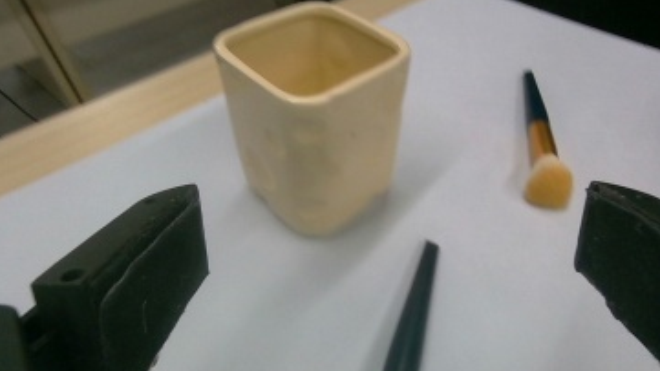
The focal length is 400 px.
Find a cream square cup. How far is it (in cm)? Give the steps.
Position in the image: (315, 64)
Opposite edges: (299, 5), (353, 218)
Apparent span = √((353 - 299)² + (218 - 5)²) = 220 px
True span ≈ 13.3 cm
Distance = focal length · true span / apparent span = 400 · 13.3 / 220 = 24.2 cm
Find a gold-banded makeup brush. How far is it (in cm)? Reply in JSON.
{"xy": [549, 183], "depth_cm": 26.8}
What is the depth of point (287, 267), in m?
0.237
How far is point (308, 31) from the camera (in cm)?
24.2
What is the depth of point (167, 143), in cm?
30.2
